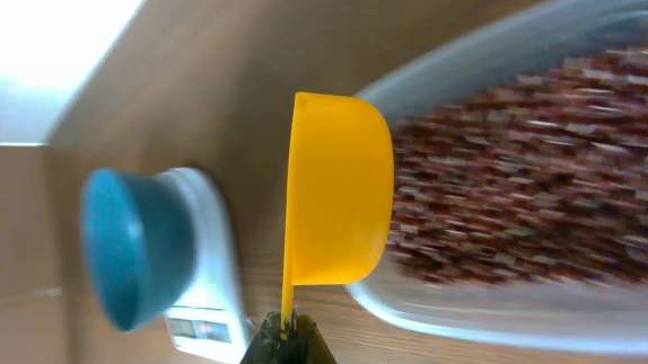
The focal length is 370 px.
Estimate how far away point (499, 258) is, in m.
0.172
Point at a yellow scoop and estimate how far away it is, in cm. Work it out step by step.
Pixel: (340, 174)
Opposite edges: (286, 211), (390, 217)
Span in the image = √((390 - 286)² + (217 - 211)²) = 104 px
True span ≈ 3.0 cm
Distance = focal length × true span / span in the image = 370 × 3.0 / 104 = 10.7 cm
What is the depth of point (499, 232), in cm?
17.0
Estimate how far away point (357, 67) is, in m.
0.266
